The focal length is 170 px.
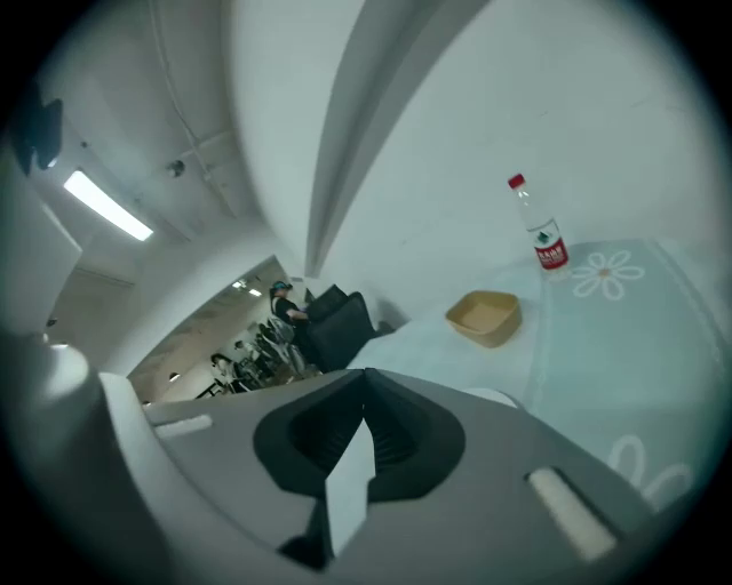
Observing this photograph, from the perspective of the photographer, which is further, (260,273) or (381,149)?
(260,273)

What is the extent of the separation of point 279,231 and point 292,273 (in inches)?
32.46

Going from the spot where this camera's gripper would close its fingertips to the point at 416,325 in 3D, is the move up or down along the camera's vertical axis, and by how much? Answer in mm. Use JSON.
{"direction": "down", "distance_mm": 68}

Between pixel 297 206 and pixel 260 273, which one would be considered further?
pixel 260 273

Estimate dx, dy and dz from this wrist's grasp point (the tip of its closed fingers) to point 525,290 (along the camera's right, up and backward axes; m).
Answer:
(0.372, 0.049, -0.209)

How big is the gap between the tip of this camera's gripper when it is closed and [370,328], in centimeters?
103.0

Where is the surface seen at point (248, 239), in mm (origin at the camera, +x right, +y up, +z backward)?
(-1971, 828, -2508)

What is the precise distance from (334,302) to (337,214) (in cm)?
61.8

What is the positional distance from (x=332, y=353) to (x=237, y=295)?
500.7 centimetres

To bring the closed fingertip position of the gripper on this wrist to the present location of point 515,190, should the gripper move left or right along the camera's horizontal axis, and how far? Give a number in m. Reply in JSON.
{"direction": "right", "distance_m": 0.294}

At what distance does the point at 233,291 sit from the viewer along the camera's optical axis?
4.522m

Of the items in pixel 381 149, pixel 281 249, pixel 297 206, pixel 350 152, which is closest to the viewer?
pixel 381 149

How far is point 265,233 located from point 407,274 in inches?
106.05

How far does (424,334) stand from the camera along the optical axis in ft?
1.567

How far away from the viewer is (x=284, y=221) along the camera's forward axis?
1.595m

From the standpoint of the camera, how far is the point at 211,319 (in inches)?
165.42

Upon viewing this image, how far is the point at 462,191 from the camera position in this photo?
44.9 centimetres

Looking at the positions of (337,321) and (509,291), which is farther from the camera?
(337,321)

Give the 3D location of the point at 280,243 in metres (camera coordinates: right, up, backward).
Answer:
(-1.438, 0.752, -2.673)

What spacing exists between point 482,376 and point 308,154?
943mm

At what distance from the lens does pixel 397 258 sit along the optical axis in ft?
2.991

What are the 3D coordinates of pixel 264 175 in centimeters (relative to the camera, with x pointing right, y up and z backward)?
(-89.7, 99.9, -123.1)

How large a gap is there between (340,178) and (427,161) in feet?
1.740

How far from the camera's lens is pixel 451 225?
21.95 inches

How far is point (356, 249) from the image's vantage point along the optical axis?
1189mm

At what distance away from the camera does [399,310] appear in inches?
49.59

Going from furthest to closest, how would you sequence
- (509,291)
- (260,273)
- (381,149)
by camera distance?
1. (260,273)
2. (381,149)
3. (509,291)
